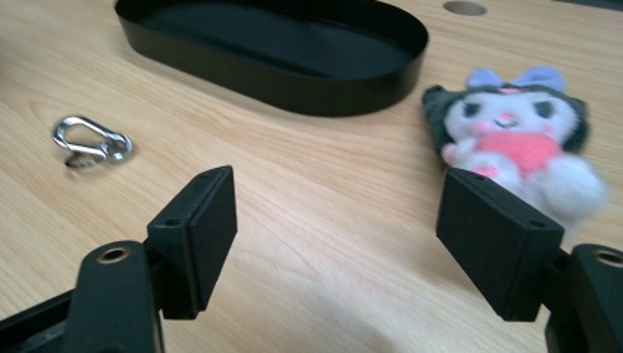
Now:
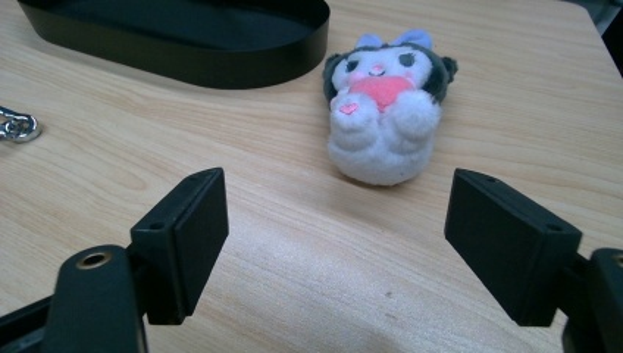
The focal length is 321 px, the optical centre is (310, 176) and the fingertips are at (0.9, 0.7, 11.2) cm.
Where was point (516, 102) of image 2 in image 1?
out of view
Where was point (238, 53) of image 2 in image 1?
[333, 81]
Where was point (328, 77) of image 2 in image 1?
[438, 118]
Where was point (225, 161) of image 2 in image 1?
[318, 202]
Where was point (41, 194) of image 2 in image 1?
[134, 224]
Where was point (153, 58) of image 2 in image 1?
[241, 78]
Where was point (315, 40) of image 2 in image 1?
[412, 69]
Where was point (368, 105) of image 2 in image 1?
[509, 170]
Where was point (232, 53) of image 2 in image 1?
[327, 81]
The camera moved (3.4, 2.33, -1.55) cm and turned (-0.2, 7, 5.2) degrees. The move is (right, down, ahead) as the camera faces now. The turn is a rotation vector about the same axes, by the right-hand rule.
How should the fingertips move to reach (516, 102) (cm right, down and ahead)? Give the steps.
In image 1: out of view, so can't triangulate
Depth by eye ≈ 24.0 cm
Right of the camera = (x - centre x) · depth / focal length = (516 - 310) · 24.0 / 321 = 15.4 cm
Down from the camera = (y - centre y) · depth / focal length = (102 - 176) · 24.0 / 321 = -5.5 cm
From the fingertips = (right, down, depth) - fingertips = (15.4, -5.5, 24.0) - (0.9, 0.7, 11.2) = (14.5, -6.2, 12.8) cm
Between the fingers? no
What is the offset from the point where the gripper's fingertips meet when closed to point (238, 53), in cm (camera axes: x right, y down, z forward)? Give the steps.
In image 1: (333, 81)
Lens distortion: small
Without the rotation = (333, 81) rotated by (0.2, -7, -5.2) degrees = (285, 80)
Disparity in x = 285 - 238 = 47 px
Pixels from centre = 285 - 310 = -25 px
Depth = (focal length · move right - pixels from centre · move ahead) / disparity = (321 · 3.4 - (-25) · (-1.55)) / 47 = (1091.4 - 38.75) / 47 = 1052.65 / 47 = 22.4 cm
Right of the camera = (x - centre x) · depth / focal length = (238 - 310) · 22.4 / 321 = -5.0 cm
Down from the camera = (y - centre y) · depth / focal length = (53 - 176) · 22.4 / 321 = -8.6 cm
From the fingertips = (right, down, depth) - fingertips = (-5.0, -8.6, 22.4) - (0.9, 0.7, 11.2) = (-5.9, -9.3, 11.2) cm
Between the fingers? no
